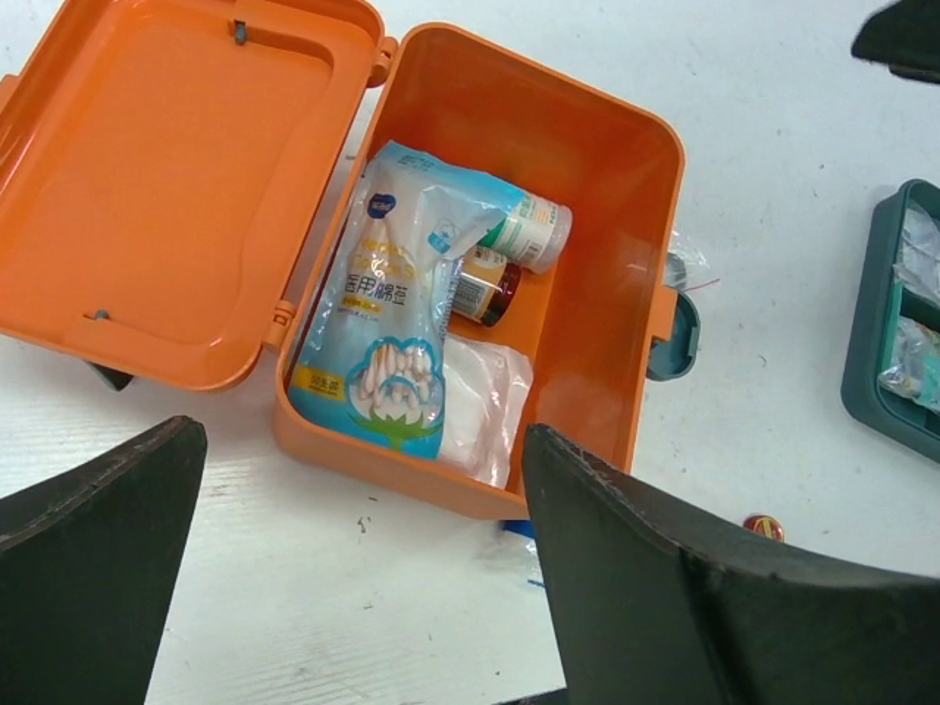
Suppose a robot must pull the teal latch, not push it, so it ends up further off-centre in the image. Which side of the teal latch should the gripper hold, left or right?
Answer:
right
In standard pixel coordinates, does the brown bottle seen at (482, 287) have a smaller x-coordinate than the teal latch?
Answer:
yes
